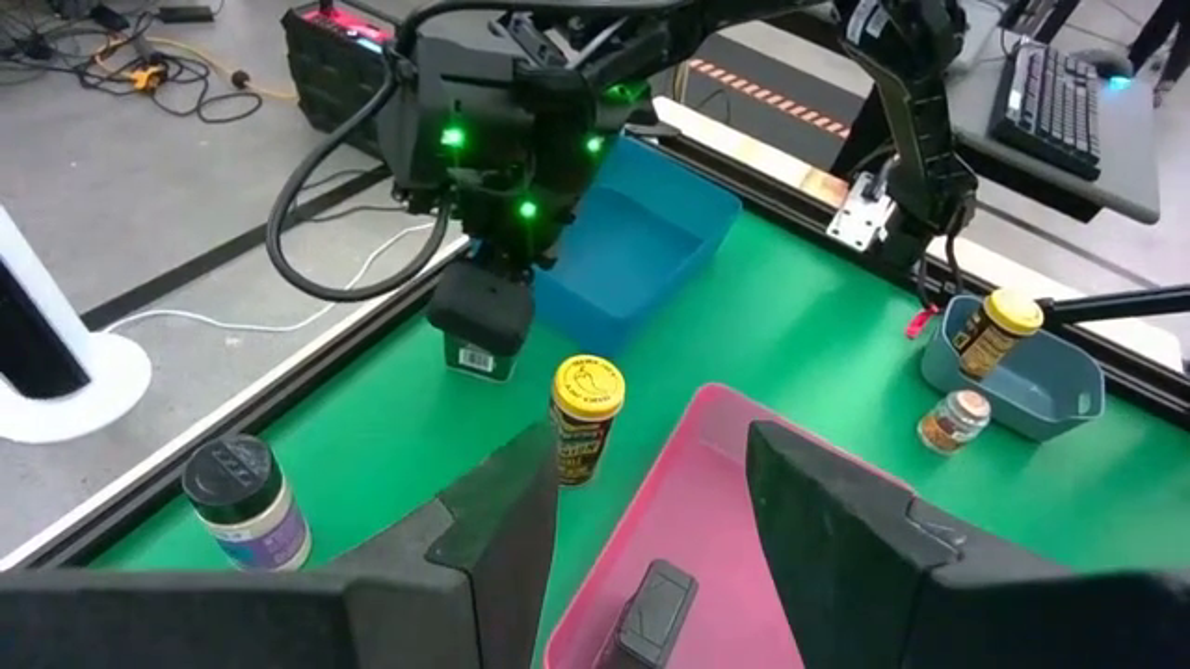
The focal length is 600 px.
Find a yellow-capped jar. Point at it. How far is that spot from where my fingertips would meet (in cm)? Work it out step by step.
Where the fingertips would meet: at (656, 445), depth ≈ 11.0 cm
Yellow-capped jar: at (588, 380), depth ≈ 41.1 cm
Forward = object depth - fingertip depth = 41.1 - 11.0 = 30.1 cm
Right of the fingertips ≈ -1.8 cm
Down from the fingertips ≈ 0.8 cm
Straight-line distance = √(forward² + right² + down²) = √(30.1² + (-1.8)² + 0.8²) = 30.2 cm
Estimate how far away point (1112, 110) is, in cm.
106.2
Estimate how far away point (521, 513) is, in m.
0.077
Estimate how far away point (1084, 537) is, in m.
0.532
